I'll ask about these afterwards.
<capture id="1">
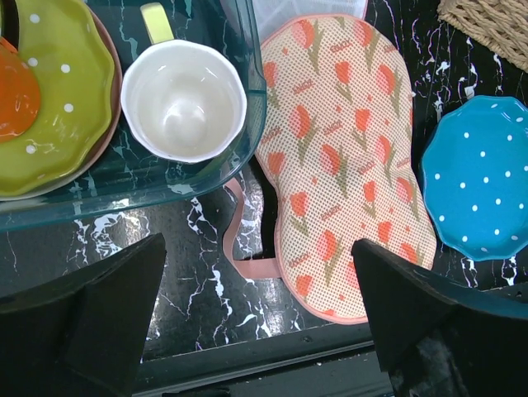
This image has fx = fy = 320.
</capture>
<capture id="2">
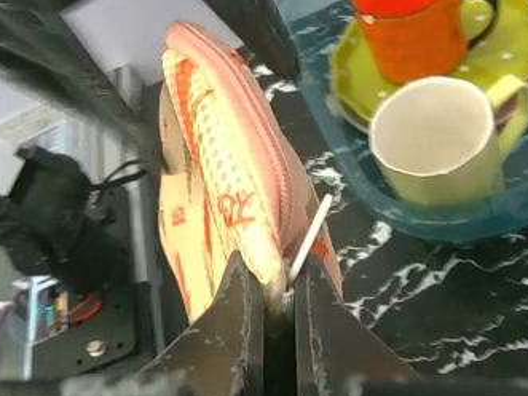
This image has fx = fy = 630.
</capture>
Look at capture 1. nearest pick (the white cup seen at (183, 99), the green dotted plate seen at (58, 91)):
the white cup
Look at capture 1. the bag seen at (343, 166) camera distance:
31.6cm
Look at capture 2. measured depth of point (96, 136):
73.4cm
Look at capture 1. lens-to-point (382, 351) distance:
10.5cm
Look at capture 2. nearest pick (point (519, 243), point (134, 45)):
point (519, 243)
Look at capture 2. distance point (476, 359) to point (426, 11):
26.7cm
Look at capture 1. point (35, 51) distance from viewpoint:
27.6cm
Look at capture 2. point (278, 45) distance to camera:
20.9cm
